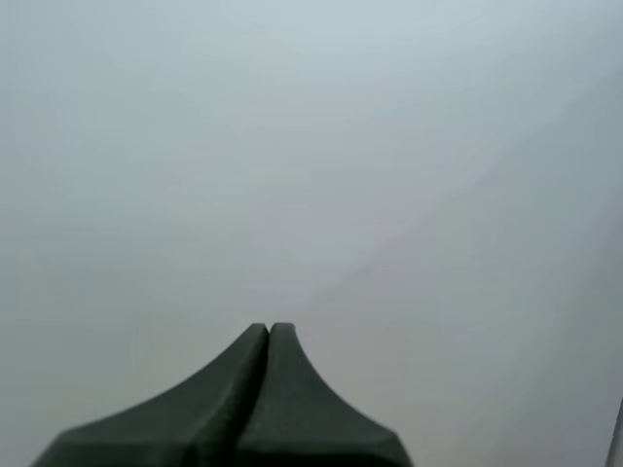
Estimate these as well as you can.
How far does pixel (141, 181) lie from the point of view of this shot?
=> 31.9 cm.
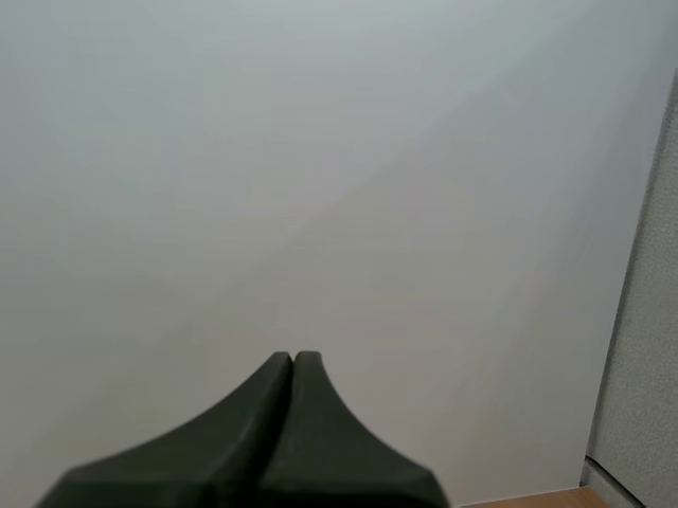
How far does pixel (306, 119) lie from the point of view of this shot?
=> 35.8 cm.
